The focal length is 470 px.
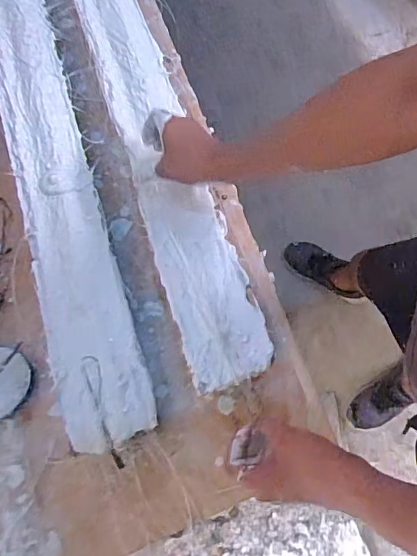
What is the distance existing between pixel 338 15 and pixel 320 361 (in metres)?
1.233

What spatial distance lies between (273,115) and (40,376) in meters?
1.292

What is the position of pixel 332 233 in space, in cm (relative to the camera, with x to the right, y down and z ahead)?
(40.9, -15.4, 148.3)

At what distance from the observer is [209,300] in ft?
1.955

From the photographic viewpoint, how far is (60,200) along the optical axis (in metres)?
0.669

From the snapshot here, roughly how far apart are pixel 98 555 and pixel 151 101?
22.25 inches

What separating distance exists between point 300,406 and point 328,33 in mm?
1475

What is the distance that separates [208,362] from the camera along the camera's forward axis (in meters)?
0.578

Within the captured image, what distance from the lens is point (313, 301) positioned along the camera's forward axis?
1349mm

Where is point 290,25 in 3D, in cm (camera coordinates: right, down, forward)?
(30.4, -94.0, 160.6)

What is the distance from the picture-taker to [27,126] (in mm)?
716

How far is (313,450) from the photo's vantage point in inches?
18.39

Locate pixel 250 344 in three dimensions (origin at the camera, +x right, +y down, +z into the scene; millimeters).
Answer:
(55, 72, 573)

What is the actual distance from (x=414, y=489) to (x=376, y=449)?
3.267ft

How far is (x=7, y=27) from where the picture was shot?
0.771 meters

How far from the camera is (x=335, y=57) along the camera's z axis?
156.3 cm

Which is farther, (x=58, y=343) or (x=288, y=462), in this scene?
(x=58, y=343)

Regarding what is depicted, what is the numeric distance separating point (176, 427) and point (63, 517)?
0.152 metres

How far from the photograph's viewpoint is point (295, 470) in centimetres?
46.3
